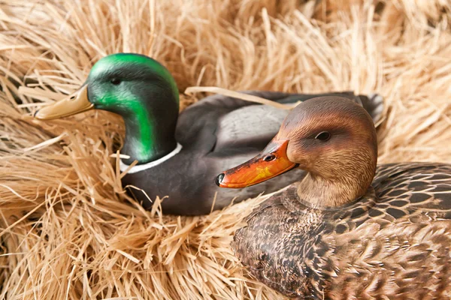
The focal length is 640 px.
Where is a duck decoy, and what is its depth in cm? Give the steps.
Pixel: (183, 134)
Edge pixels: (38, 110), (375, 116)
Size in pixels = sqrt((375 - 38)^2 + (116 - 110)^2) = 337 px
Physical size: about 35.0 cm
Depth = focal length * physical size / size in pixels = 640 * 35.0 / 337 = 66.5 cm
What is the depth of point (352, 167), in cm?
54.9
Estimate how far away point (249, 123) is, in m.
0.68
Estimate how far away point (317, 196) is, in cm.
56.5
